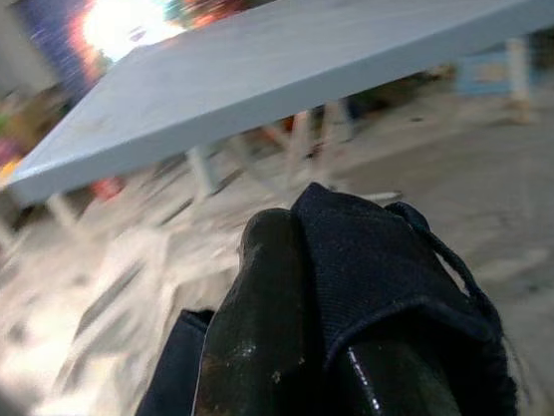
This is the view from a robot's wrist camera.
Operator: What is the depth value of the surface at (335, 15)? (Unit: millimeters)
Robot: 749 mm
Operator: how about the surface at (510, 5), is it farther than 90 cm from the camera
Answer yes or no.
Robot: no
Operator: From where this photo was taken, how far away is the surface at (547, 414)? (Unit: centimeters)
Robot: 78.9 cm
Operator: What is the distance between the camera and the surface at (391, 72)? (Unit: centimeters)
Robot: 51.5 cm
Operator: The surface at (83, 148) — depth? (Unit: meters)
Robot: 0.576 m
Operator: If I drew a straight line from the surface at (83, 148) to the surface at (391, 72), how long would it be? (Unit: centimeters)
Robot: 43.4 cm
